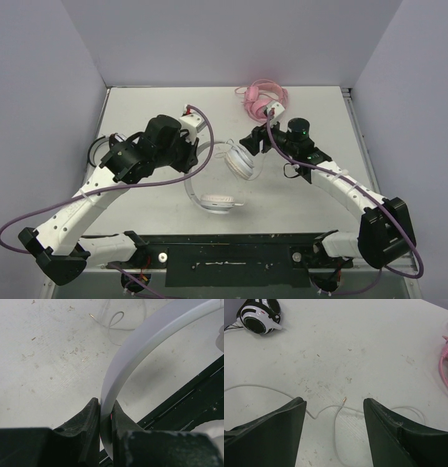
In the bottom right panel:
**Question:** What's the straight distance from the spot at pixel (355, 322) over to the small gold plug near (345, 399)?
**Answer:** About 25.6cm, straight-line.

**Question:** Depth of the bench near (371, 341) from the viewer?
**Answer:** That's 43.0cm.

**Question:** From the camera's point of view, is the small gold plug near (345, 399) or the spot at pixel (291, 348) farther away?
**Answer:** It would be the spot at pixel (291, 348).

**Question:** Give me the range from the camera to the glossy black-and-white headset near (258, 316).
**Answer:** It's 44.8cm away.

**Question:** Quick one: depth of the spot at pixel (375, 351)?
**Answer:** It's 41.3cm away.

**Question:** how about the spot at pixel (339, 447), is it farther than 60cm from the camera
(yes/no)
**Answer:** no

